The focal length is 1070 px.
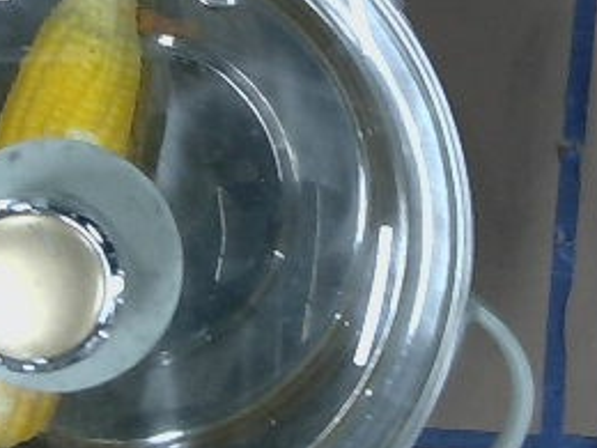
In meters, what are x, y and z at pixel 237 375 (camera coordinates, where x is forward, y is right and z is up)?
(0.407, -0.023, -0.056)

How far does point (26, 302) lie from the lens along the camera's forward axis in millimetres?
261

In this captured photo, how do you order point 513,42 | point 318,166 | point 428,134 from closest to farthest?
point 428,134, point 318,166, point 513,42

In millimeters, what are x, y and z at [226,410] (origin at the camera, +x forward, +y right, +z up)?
(397, -26, -67)

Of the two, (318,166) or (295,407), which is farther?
(318,166)

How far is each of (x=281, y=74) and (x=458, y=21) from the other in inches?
3.63

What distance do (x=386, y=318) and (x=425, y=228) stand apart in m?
0.035

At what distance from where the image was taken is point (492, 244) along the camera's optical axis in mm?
458

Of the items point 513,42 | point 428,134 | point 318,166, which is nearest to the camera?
point 428,134

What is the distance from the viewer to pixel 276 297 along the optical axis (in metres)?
0.413

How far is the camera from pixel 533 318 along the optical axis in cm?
46.3

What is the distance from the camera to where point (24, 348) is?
264 millimetres

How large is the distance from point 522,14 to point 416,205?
0.476 feet

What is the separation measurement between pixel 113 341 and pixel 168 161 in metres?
0.147

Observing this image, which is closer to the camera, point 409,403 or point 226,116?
point 409,403

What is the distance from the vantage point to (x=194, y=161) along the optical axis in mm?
415

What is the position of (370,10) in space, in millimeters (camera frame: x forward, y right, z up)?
(317, 22, 64)

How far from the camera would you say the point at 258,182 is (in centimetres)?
41.5

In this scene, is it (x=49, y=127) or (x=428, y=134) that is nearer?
(x=428, y=134)

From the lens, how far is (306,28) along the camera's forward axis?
0.366 m

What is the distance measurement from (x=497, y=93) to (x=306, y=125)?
0.096 m

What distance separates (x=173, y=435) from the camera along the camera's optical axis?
39.2 cm

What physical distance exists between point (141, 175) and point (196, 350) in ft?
0.469
